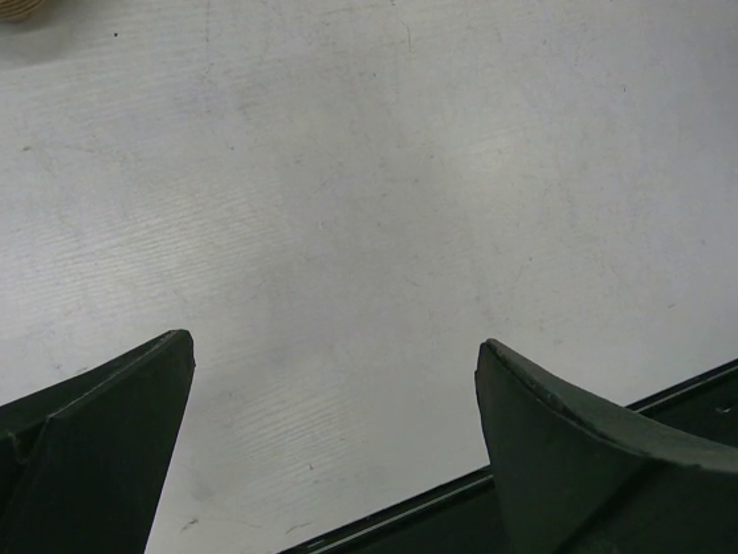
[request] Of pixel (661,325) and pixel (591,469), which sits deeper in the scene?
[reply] pixel (661,325)
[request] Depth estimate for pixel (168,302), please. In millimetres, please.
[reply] about 297 mm
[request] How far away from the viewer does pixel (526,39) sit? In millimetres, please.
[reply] about 375 mm
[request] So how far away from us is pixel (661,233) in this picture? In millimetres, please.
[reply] about 392 mm
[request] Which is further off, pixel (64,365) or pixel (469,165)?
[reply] pixel (469,165)
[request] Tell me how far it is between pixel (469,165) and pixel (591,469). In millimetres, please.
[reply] about 298 mm
